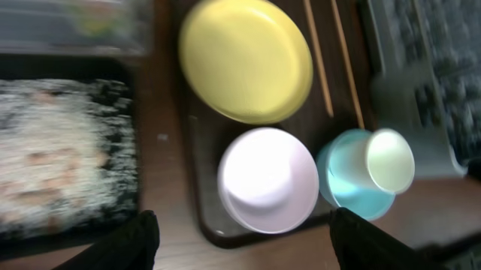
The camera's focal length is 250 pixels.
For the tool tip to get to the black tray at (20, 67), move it 0.223 m to the left, 0.027 m up and 0.177 m forward.
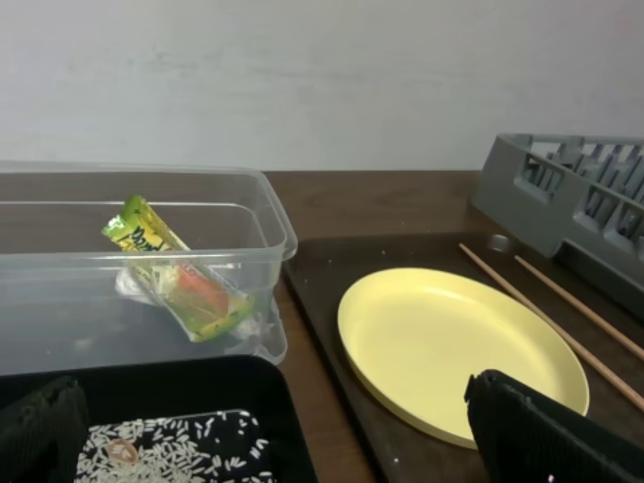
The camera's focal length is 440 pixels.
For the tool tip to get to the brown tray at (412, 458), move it 0.085 m to the right, 0.164 m down and 0.110 m forward.
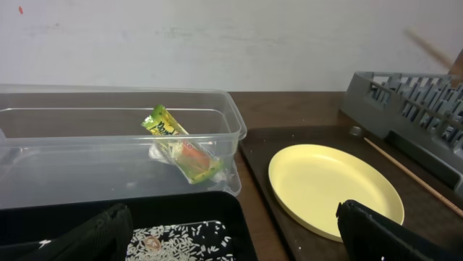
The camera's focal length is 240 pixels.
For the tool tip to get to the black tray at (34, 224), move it 0.195 m to the left, 0.111 m down and 0.094 m forward.
